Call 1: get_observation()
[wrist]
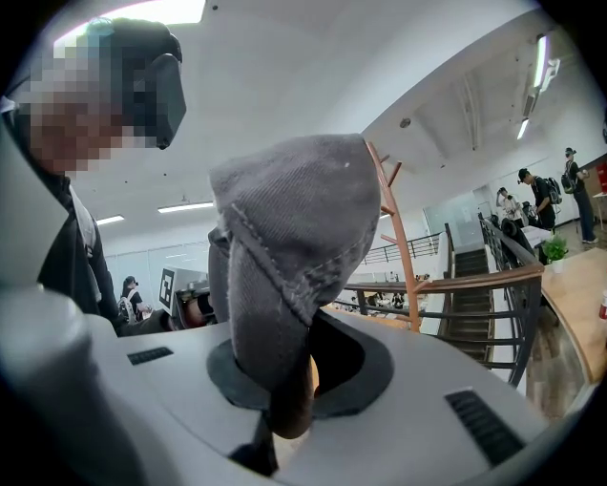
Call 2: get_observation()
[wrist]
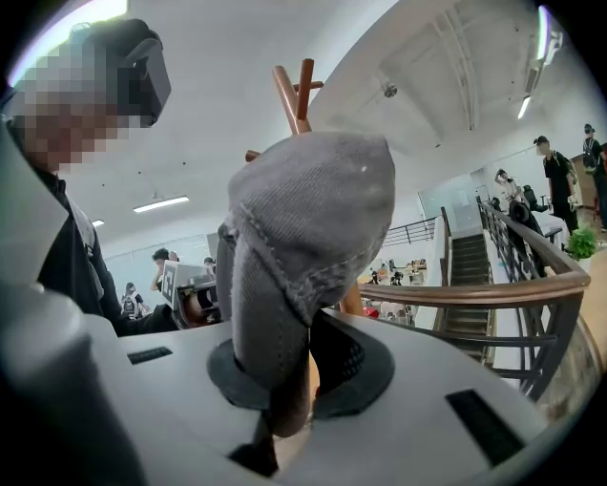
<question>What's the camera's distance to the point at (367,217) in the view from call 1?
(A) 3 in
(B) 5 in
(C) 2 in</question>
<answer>A</answer>
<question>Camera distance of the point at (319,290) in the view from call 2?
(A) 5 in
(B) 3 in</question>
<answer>B</answer>
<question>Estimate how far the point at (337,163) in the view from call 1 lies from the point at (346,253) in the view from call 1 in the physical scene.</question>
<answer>2 in</answer>
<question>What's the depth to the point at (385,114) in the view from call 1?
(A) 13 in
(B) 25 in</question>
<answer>B</answer>
